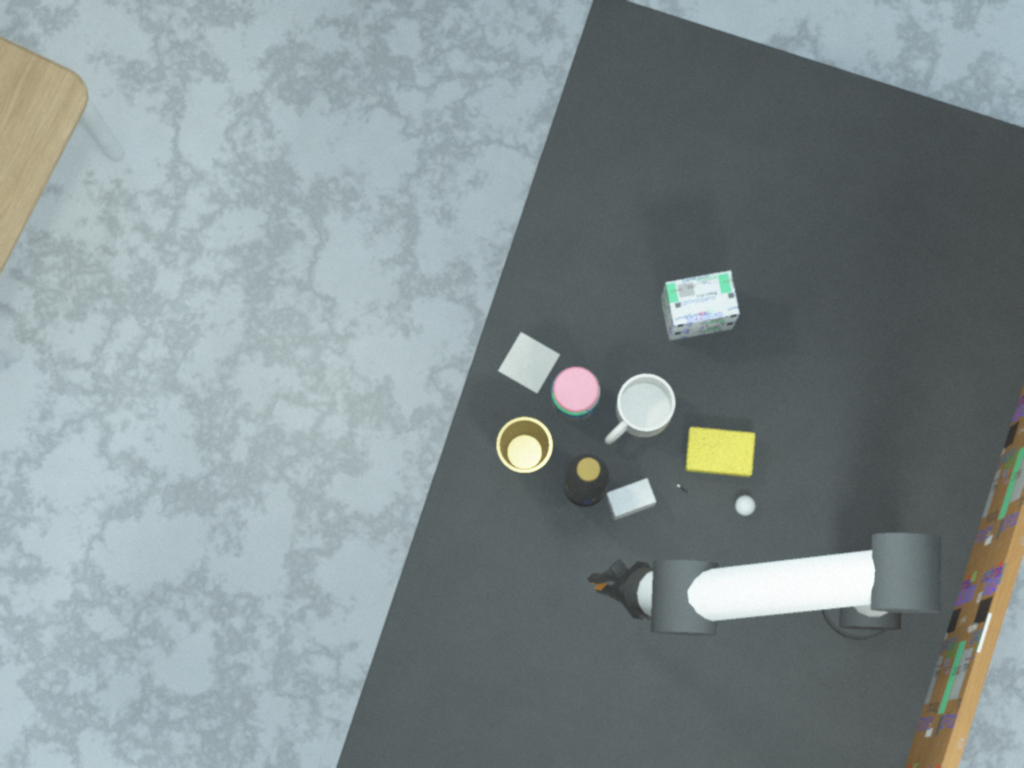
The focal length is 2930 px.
<question>How much distance separates the camera from the sponge at (720, 452) in metres?</question>
<answer>4.08</answer>
<question>Estimate the real-world distance between the tile at (529, 362) and the spot at pixel (1, 477). In metres, please.</question>
<answer>1.18</answer>
<question>In this image, which is closer: the tile at (529, 362) or the spot at pixel (450, 390)?</question>
<answer>tile at (529, 362)</answer>
<question>Please tell me whether the spot at pixel (896, 579) or the box at (630, 499) is farther from the camera.</question>
<answer>box at (630, 499)</answer>
<question>So how far away from us is the ball at (745, 505) in this picture in metres?</question>
<answer>4.08</answer>
<question>the spot at pixel (1, 477) or the spot at pixel (569, 371) nearer to camera</question>
<answer>spot at pixel (569, 371)</answer>
